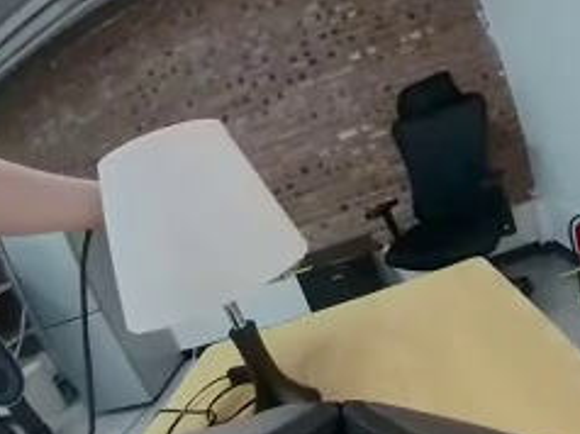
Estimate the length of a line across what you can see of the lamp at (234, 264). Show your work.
Real size ≈ 18.3 cm
Edge pixels: (117, 283), (305, 253)
Apparent size = sqrt((305 - 117)^2 + (283 - 253)^2) = 190 px
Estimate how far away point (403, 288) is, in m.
0.690
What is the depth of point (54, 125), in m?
2.172
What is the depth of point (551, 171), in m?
1.844
